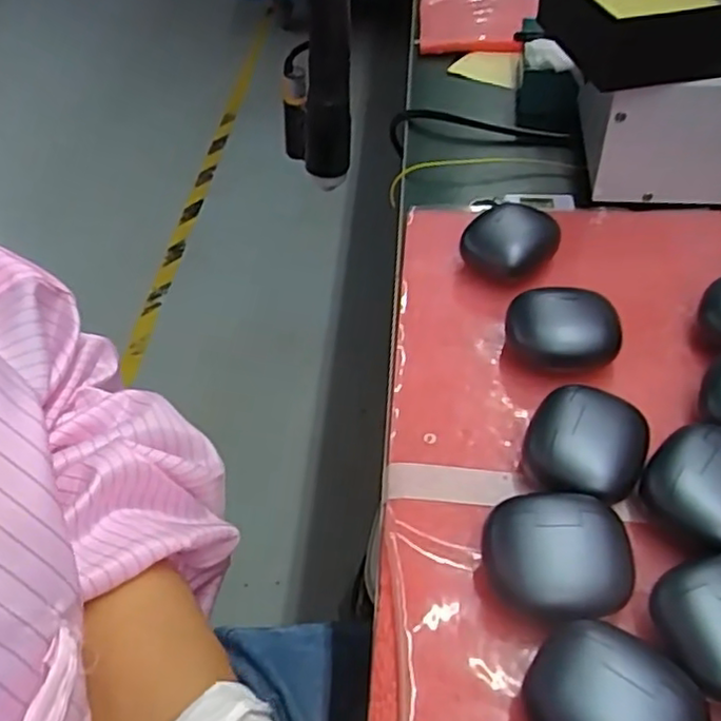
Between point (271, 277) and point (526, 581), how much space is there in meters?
2.136

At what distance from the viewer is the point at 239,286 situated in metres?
2.359

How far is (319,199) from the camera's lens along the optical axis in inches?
89.09

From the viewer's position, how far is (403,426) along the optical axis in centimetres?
34.5

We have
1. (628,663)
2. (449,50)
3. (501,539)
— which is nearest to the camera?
(628,663)

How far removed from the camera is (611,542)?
26.6 cm

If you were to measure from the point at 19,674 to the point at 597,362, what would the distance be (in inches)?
11.30

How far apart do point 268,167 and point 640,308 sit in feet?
6.748

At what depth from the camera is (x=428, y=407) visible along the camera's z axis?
0.352 meters

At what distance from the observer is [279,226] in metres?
2.315

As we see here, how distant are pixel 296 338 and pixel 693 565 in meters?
2.088

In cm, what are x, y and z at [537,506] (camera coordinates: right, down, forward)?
(7.1, 5.9, 27.7)

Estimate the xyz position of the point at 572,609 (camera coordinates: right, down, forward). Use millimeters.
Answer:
(80, 94, 259)

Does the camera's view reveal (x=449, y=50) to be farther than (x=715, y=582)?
Yes

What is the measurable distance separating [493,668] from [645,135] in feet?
1.071

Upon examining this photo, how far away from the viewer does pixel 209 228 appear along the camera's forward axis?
236.8 cm

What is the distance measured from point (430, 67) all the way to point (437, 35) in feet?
0.142

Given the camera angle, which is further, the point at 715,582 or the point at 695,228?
the point at 695,228

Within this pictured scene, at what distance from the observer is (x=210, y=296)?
2369mm

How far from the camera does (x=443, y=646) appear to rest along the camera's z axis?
0.891 feet

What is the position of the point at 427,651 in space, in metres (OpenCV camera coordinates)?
(0.026, 0.115, 0.272)

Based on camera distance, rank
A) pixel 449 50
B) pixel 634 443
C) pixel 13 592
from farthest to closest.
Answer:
pixel 449 50
pixel 634 443
pixel 13 592

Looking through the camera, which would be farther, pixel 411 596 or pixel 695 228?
pixel 695 228
